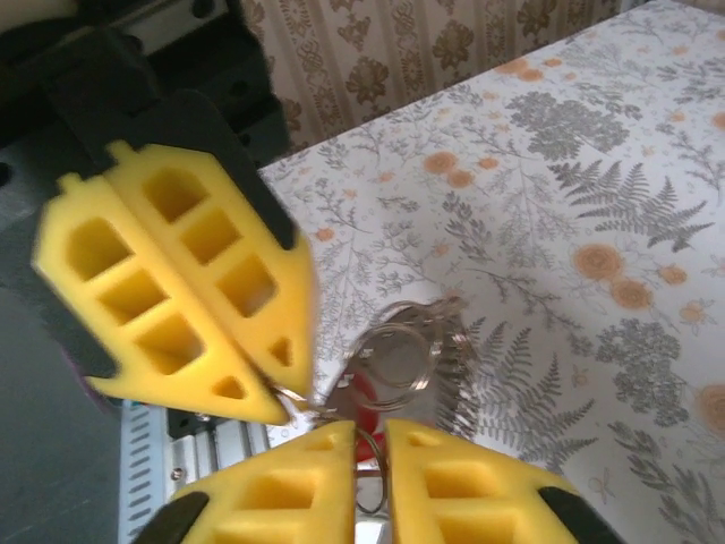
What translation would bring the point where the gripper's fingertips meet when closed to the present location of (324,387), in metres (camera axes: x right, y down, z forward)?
(-0.036, 0.063, 0.285)

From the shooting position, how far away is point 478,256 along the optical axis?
426 mm

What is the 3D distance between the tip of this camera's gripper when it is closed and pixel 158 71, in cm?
10.5

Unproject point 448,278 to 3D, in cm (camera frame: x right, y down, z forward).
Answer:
(7.8, 0.6, 41.9)

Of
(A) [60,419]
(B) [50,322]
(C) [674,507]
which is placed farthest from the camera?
(A) [60,419]

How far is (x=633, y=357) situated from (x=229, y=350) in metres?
0.336

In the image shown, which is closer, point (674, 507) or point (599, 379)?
point (674, 507)

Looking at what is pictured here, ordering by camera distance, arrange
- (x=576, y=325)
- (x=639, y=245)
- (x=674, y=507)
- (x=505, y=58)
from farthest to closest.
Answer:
(x=505, y=58), (x=639, y=245), (x=576, y=325), (x=674, y=507)

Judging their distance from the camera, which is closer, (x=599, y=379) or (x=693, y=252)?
(x=599, y=379)

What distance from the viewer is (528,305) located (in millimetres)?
380

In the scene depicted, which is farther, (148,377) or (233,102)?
(233,102)

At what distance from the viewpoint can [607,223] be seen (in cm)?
41.3

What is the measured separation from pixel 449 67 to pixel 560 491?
0.724 m

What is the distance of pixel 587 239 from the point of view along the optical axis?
40.7cm

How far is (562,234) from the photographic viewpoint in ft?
1.371

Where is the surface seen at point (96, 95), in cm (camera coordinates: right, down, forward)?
(-5.4, -3.5, 8.7)

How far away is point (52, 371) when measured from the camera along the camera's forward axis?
465 mm

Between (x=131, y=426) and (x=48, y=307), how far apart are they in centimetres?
37.6

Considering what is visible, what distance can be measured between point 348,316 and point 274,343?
1.070 ft

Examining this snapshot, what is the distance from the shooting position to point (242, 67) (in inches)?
4.77

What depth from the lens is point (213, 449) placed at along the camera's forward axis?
1.213 ft

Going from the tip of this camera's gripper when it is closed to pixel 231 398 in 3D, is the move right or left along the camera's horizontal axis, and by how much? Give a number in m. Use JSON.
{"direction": "left", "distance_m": 0.029}

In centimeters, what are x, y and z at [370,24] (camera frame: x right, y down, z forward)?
(0.7, -34.0, 60.4)

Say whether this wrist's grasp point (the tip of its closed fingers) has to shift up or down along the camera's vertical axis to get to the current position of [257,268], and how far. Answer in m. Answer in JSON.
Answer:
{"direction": "up", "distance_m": 0.036}

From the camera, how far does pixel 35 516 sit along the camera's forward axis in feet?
1.203

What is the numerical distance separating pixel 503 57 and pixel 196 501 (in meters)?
0.789
